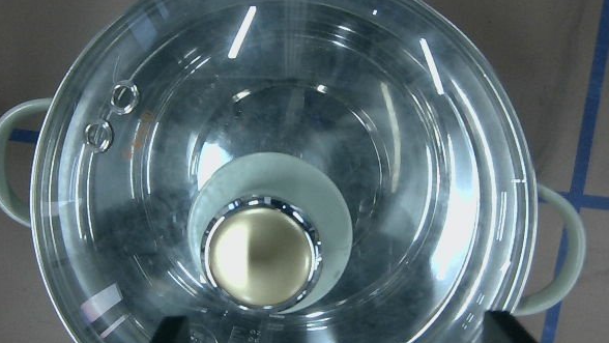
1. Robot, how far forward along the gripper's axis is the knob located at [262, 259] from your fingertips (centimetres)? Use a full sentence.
The approach depth from the fingertips to the knob located at [262, 259] is about 1.1 cm.
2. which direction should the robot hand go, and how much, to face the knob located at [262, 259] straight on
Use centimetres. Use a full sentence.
Along its own axes, the gripper should go toward the knob located at [262, 259] by 2.4 cm left and 1.8 cm up.
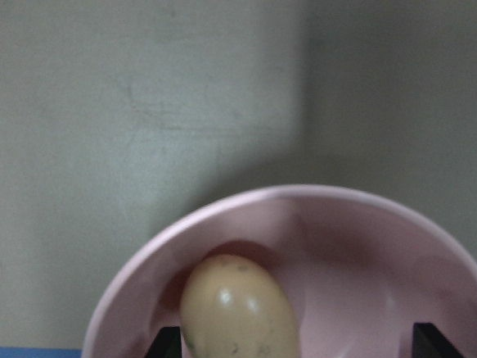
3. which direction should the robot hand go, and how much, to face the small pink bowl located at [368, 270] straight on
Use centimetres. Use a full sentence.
Along its own axes, the gripper should go toward the small pink bowl by 3.1 cm right and 2.8 cm up.
